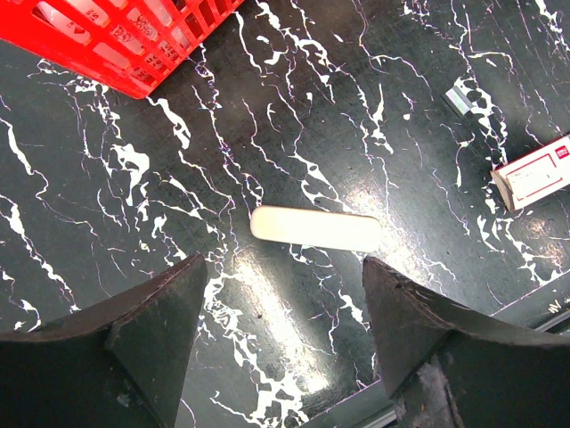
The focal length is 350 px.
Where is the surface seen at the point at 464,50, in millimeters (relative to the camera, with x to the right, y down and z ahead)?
(163, -152, 314)

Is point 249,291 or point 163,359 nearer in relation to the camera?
point 163,359

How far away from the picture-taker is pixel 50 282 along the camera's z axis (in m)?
0.32

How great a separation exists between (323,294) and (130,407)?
250 millimetres

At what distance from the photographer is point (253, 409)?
32.1 cm

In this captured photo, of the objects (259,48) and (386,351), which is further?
(259,48)

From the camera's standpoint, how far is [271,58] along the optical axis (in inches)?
12.54

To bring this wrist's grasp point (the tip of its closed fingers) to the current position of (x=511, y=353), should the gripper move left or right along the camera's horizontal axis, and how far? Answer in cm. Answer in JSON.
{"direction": "right", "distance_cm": 3.6}

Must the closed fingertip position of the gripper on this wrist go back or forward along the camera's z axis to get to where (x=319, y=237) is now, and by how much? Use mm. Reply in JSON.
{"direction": "forward", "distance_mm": 120}

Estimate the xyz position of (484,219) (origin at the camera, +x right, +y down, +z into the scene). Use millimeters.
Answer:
(182, 2, 315)

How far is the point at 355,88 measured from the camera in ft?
1.04

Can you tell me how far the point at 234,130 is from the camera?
1.049 ft

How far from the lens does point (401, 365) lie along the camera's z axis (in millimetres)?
99

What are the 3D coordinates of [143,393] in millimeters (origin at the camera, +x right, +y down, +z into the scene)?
(-36, 45, 87)

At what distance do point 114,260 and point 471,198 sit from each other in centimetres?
33.5

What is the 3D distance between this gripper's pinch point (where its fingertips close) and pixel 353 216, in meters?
0.13

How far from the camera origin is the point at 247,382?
1.053ft

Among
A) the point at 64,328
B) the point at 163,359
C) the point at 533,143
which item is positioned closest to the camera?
the point at 64,328

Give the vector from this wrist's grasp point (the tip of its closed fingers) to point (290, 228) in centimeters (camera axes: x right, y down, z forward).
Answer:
(0.5, -1.0, 12.5)

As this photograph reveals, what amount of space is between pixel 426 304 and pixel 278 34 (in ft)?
0.99

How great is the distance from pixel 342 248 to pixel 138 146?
209 millimetres

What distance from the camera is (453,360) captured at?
0.07 metres

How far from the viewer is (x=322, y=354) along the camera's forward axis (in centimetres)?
31.9

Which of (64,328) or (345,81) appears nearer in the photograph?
(64,328)

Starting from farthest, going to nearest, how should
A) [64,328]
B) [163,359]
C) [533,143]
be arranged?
[533,143], [163,359], [64,328]

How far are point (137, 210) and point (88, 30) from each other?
0.16 metres

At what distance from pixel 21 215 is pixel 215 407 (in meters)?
0.26
